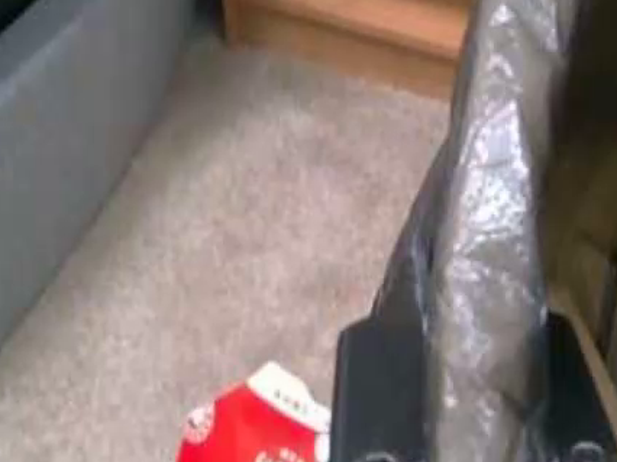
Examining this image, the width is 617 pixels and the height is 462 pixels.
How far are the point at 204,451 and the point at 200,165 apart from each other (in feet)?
1.14

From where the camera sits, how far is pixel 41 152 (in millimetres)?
696

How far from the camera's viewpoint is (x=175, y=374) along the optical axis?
2.242 ft

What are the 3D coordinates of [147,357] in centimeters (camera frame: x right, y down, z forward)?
(-15.3, 9.2, 69.6)

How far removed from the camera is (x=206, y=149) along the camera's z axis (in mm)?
893

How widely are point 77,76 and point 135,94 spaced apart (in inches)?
4.73

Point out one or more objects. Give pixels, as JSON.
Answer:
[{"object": "trash bin", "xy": [498, 228]}]

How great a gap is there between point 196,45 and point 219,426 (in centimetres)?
55.7

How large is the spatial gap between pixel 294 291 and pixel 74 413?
0.23 m

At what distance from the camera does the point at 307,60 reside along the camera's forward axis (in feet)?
3.34

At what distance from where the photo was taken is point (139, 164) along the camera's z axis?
872mm

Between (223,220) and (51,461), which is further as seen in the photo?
(223,220)

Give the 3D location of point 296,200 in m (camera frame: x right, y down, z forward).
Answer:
(-0.013, -0.026, 0.836)

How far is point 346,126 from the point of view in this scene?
0.92m

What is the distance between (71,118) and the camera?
0.73 m

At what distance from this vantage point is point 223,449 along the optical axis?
0.58 metres

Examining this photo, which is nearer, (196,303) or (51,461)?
(51,461)
